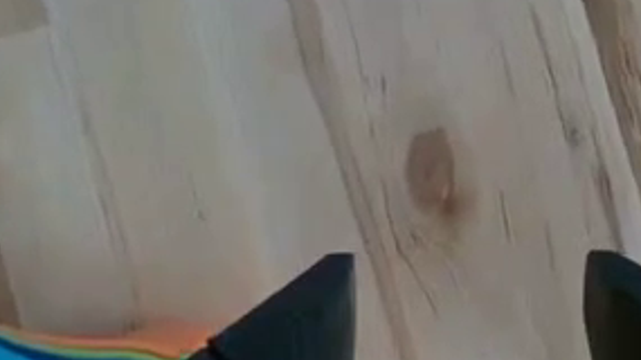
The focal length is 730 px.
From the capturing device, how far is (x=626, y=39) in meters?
0.237

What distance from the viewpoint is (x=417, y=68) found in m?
0.250

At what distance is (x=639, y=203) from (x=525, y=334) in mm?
59

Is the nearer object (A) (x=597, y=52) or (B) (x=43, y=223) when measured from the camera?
(A) (x=597, y=52)

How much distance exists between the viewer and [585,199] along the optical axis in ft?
0.788

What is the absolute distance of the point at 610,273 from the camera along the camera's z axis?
0.094m

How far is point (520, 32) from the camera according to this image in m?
0.243

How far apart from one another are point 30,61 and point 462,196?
6.35 inches

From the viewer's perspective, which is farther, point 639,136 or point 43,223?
point 43,223

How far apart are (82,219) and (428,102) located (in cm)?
12.9

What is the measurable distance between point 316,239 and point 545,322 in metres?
0.084

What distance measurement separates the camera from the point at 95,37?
0.883 feet

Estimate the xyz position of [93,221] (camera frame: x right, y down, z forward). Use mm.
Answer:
(-79, 14, 270)

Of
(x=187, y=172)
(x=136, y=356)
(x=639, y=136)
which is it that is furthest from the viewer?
(x=187, y=172)

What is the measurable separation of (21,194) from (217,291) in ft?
0.259

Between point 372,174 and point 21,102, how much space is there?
0.422 feet

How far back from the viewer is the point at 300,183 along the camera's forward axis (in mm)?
257

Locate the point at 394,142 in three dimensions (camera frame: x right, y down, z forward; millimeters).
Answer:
(26, -13, 251)

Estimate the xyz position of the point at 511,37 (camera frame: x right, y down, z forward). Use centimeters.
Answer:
(6.6, -4.9, 24.4)

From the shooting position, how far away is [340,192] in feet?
0.835

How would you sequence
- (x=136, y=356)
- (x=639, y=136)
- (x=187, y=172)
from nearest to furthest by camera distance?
(x=136, y=356) < (x=639, y=136) < (x=187, y=172)

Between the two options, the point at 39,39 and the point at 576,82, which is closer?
the point at 576,82

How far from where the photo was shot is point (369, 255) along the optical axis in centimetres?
25.3
